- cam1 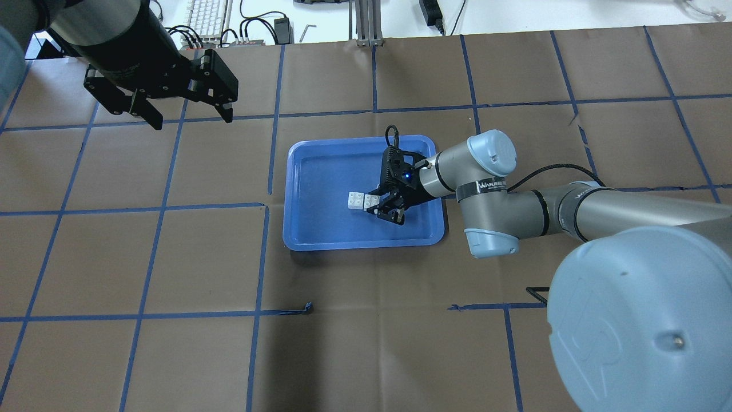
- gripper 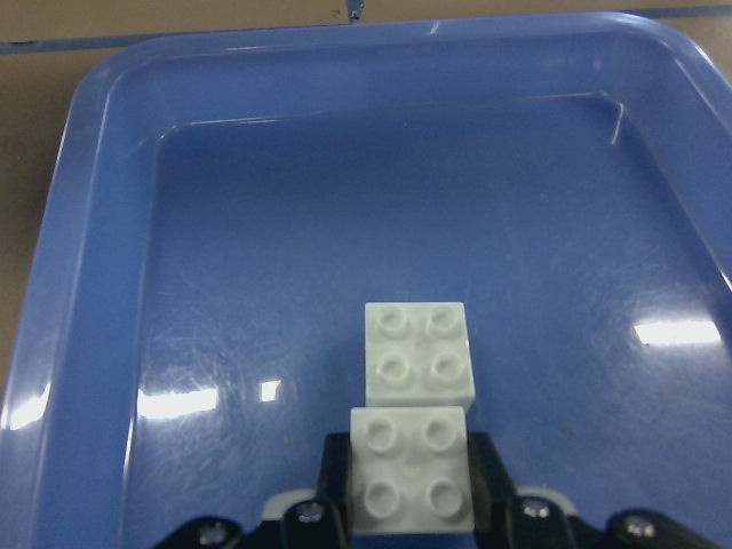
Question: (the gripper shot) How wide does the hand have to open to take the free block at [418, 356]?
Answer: 0.032 meters, roughly.

